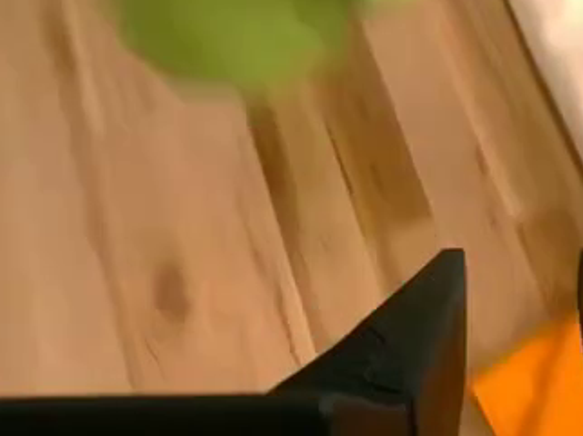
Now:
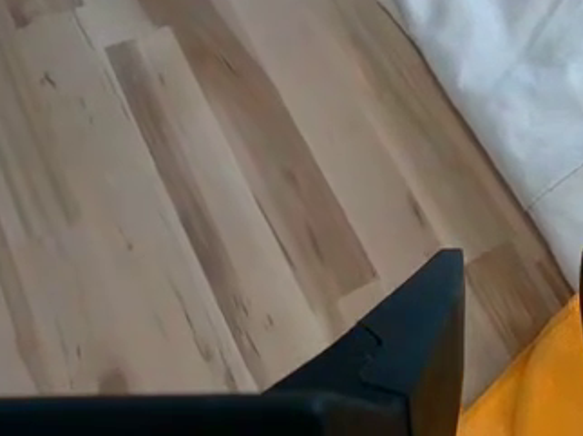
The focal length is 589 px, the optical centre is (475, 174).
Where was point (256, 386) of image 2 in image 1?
[301, 301]
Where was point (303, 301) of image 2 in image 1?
[356, 228]
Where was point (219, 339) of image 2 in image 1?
[273, 250]
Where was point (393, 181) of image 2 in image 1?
[461, 126]
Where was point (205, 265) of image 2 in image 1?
[268, 177]
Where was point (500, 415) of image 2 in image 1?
[530, 373]
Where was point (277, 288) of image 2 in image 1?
[334, 211]
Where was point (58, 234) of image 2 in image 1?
[134, 124]
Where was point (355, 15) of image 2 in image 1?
out of view
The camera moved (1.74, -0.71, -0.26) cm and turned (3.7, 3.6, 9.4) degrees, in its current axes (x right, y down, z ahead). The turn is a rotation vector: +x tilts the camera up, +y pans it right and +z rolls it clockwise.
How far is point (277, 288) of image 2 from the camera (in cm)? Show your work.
Same point in image 1: (334, 211)
Lens distortion: small
Without the rotation = (334, 211) rotated by (-3.7, -3.6, -9.4) degrees = (305, 276)
Parallax in x = 305 − 277 = 28 px
Pixels from centre = 305 − 475 = -170 px
Depth = (focal length × move right − pixels from centre × move ahead) / parallax = (589 × 1.74 − (-170) × (-0.26)) / 28 = (1024.86 − 44.2) / 28 = 980.66 / 28 = 35.0 cm
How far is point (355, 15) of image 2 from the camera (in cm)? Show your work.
Same point in image 1: out of view, so can't triangulate
Depth by eye ≈ 43.3 cm
